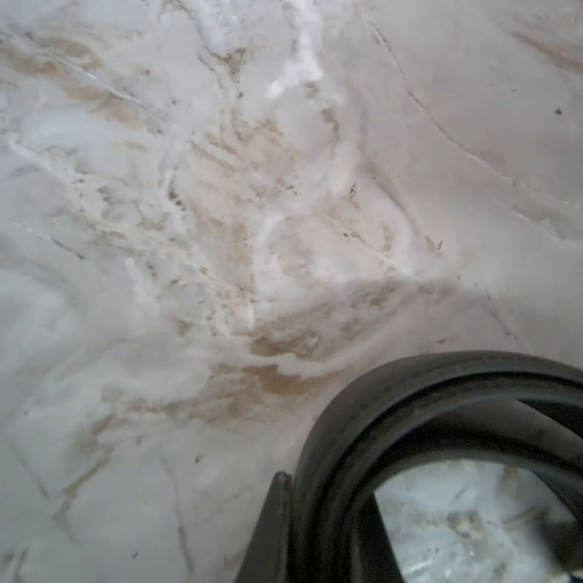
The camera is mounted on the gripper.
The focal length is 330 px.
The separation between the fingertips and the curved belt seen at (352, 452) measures 0.03 m.
